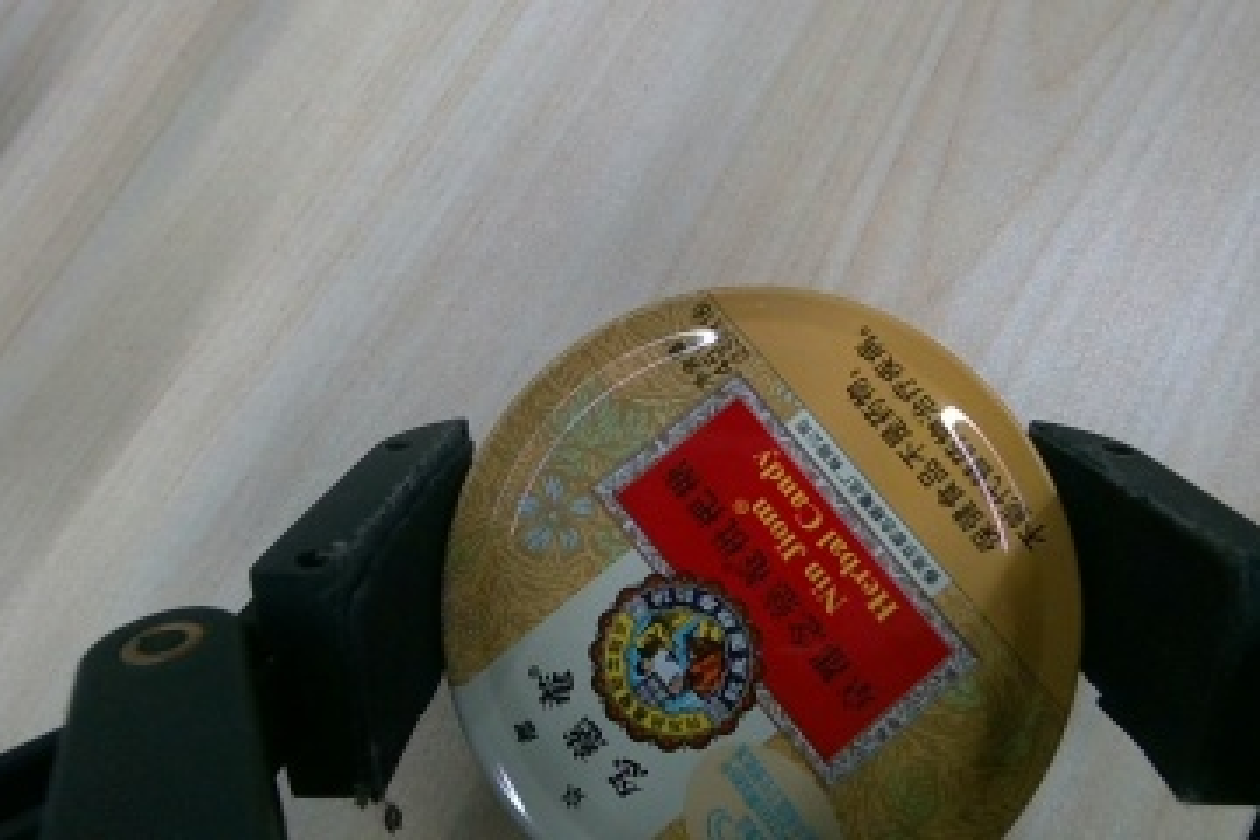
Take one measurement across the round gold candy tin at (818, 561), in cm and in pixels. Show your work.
True size ~ 6.3 cm
Opposite edges: (449, 561), (1072, 561)
Size in pixels = 1072 - 449 = 623 px
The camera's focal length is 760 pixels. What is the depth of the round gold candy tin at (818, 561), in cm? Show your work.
Depth = focal length * true size / size in pixels = 760 * 6.3 / 623 = 7.7 cm
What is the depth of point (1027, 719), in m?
0.072
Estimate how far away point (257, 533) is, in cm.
11.0
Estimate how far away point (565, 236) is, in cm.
11.7
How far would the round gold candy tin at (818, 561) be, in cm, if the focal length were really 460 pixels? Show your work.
Depth = focal length * true size / size in pixels = 460 * 6.3 / 623 = 4.7 cm
